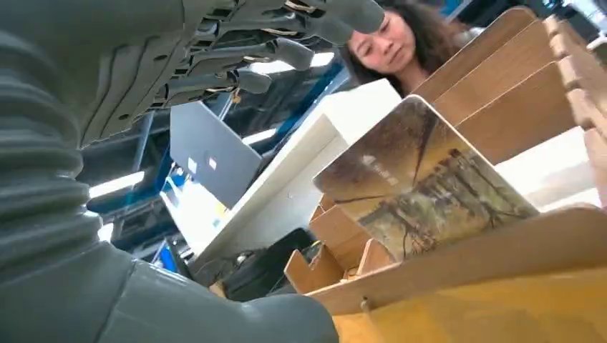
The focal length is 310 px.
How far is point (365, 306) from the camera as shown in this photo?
146mm

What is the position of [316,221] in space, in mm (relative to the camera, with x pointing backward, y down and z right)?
(-261, 37, 4)

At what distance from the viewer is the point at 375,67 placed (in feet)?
2.552

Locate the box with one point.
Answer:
(515, 250)

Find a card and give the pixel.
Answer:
(421,189)

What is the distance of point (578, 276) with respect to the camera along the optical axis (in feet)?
0.279

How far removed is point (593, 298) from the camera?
82 millimetres

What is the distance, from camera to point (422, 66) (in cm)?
76.7

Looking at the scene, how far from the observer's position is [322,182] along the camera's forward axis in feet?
0.391

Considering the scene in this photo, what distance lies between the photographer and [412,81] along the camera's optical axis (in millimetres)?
791

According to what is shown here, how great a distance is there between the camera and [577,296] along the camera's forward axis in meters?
0.085
